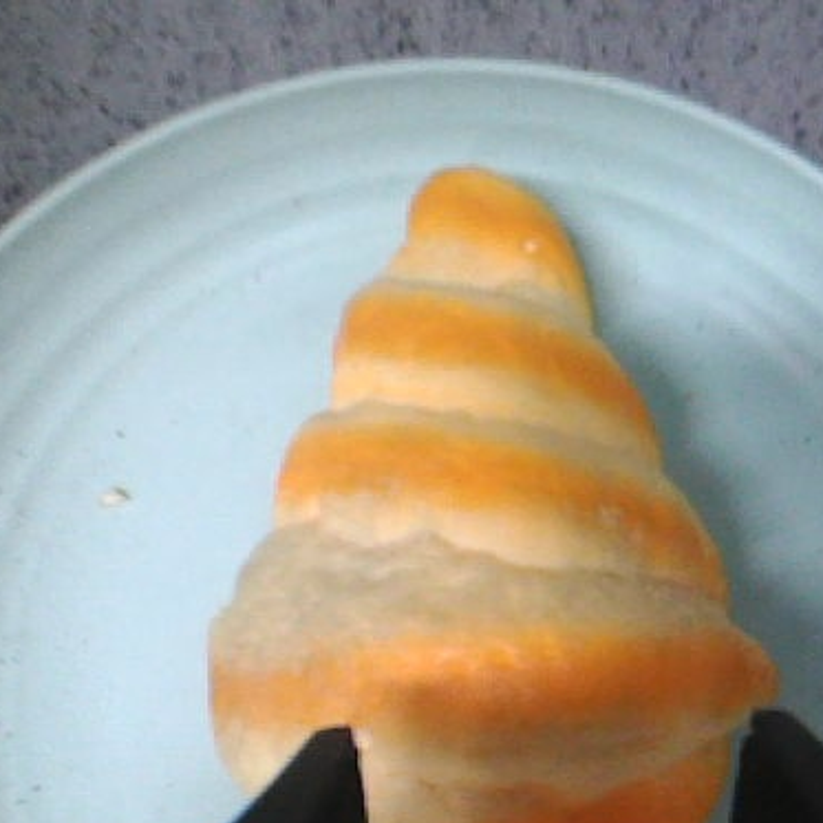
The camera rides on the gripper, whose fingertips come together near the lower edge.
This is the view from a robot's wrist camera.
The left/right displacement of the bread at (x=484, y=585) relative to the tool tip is 0.4 in to the left.
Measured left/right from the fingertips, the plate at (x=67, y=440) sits 3.5 in to the left.
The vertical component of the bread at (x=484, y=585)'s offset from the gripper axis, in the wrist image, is 0.4 in up.
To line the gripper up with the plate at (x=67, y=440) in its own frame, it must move 0.5 in up.
